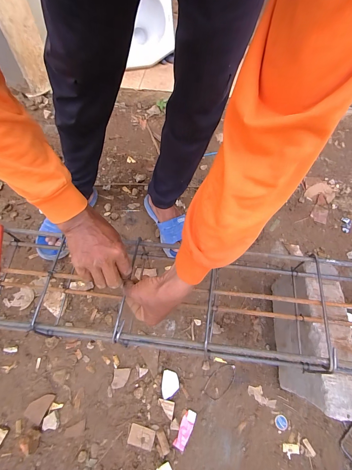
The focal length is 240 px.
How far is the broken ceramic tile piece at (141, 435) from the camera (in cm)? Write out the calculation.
Opposite edges: (129, 433), (154, 441)
True size ≈ 5.9 cm
Size in the image = √((154 - 129)² + (441 - 433)²) = 26 px
Distance from the camera = focal length × true size / size in the image = 240 × 5.9 / 26 = 54.5 cm
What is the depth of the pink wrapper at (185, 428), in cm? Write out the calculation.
Opposite edges: (192, 410), (177, 450)
True size ≈ 9.4 cm
Size in the image = √((192 - 177)² + (450 - 410)²) = 43 px
Distance from the camera = focal length × true size / size in the image = 240 × 9.4 / 43 = 52.5 cm
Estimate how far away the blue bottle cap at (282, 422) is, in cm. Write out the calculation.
Opposite edges: (281, 414), (281, 431)
True size ≈ 3.8 cm
Size in the image = 431 - 414 = 17 px
Distance from the camera = focal length × true size / size in the image = 240 × 3.8 / 17 = 53.6 cm
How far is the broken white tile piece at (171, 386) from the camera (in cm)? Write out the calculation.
Opposite edges: (166, 369), (166, 399)
True size ≈ 7.3 cm
Size in the image = 399 - 369 = 30 px
Distance from the camera = focal length × true size / size in the image = 240 × 7.3 / 30 = 58.4 cm
